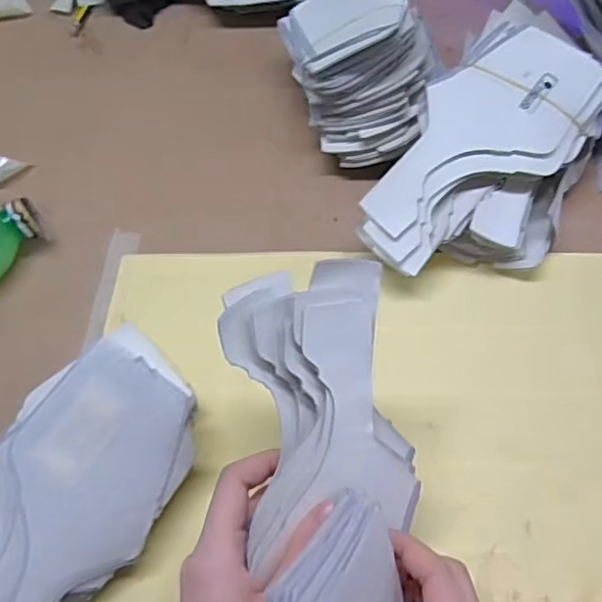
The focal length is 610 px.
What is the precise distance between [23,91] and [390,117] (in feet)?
1.172

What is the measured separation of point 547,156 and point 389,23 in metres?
0.153

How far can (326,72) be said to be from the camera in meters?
0.453

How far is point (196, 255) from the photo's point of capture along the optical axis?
0.489m

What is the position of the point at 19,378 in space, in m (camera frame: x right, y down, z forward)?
(-0.203, 0.056, 0.455)

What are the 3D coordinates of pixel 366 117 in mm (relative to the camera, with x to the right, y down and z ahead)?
(51, -144, 463)

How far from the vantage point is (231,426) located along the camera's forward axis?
411 millimetres

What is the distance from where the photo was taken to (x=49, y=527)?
0.351 metres

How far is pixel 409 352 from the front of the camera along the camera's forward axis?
0.422 meters

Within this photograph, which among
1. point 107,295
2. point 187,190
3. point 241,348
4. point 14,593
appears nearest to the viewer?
point 241,348

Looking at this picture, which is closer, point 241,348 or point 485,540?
point 241,348

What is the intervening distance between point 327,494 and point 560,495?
157 millimetres

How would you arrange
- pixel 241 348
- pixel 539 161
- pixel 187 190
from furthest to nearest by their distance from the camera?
pixel 187 190
pixel 539 161
pixel 241 348

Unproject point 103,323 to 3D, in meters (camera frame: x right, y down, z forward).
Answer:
(-0.145, 0.016, 0.459)

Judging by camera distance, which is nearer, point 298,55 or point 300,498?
point 300,498

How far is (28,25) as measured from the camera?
24.02 inches

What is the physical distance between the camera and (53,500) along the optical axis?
0.355 m

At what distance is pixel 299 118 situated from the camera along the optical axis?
53.5 cm

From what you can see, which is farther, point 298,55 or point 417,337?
point 298,55

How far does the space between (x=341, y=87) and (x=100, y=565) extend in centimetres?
35.5

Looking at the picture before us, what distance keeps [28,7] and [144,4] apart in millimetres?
124

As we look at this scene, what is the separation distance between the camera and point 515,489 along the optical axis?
14.77 inches

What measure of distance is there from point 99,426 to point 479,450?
0.234 m
